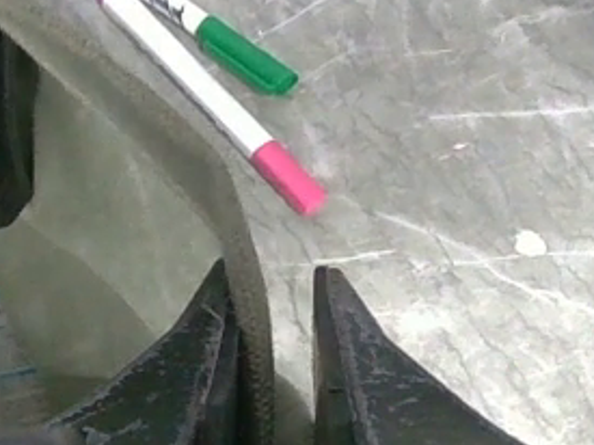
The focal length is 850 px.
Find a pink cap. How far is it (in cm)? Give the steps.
Pixel: (286, 176)
Endpoints: (260, 147), (317, 209)
Span in the image = sqrt((317 - 260)**2 + (209 - 147)**2) = 84 px
True span ~ 3.1 cm
Distance from the camera = focal length * true span / span in the image = 850 * 3.1 / 84 = 31.4 cm
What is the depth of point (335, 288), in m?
0.133
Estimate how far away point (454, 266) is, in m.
0.311
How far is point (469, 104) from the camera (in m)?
0.311
